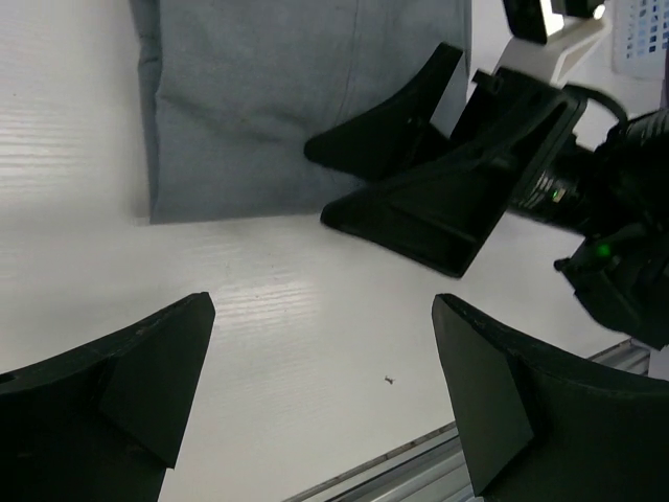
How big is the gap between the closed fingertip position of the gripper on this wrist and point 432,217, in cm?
9.5

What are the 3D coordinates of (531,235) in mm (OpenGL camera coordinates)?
(220, 24, -462)

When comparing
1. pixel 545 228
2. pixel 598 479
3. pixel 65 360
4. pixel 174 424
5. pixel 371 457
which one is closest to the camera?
pixel 598 479

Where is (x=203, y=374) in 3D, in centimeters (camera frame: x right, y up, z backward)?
(-8.8, -7.7, -26.8)

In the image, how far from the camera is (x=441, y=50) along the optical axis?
0.900 feet

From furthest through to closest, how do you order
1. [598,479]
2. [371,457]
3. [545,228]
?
1. [545,228]
2. [371,457]
3. [598,479]

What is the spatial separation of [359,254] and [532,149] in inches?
6.36

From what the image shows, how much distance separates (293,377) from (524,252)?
301 mm

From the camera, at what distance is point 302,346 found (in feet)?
1.012

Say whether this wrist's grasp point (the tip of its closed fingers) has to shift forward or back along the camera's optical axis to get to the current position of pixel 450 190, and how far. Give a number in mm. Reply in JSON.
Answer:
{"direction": "forward", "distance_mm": 60}

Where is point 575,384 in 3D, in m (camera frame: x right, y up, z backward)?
(0.039, -0.021, -0.067)

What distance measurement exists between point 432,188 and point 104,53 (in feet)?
0.616

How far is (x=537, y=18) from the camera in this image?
21.8 cm

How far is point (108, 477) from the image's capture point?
85mm

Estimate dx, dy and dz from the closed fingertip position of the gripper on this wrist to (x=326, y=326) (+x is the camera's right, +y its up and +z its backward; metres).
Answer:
(-0.003, -0.038, -0.170)

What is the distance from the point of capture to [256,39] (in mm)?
247

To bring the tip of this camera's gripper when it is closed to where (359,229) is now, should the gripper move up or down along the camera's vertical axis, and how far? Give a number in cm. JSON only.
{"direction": "up", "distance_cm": 3.1}

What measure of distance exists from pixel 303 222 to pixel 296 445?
0.172 metres

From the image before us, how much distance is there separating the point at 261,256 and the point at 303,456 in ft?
0.541

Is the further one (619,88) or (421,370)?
(619,88)

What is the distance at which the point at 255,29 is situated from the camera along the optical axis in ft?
0.807

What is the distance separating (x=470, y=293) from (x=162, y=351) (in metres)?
0.353

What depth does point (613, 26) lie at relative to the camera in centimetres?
50.1

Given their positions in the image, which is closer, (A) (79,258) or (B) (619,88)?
(A) (79,258)

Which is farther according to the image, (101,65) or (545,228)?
(545,228)

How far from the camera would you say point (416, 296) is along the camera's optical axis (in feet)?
1.211

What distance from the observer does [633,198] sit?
23.0 centimetres
